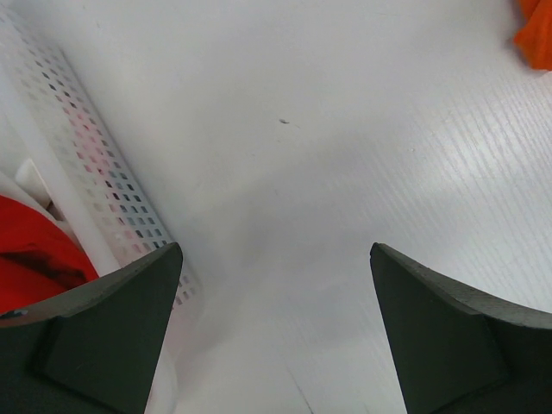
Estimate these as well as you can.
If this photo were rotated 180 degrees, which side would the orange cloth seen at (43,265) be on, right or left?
Right.
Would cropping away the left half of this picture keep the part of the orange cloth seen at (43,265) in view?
No.
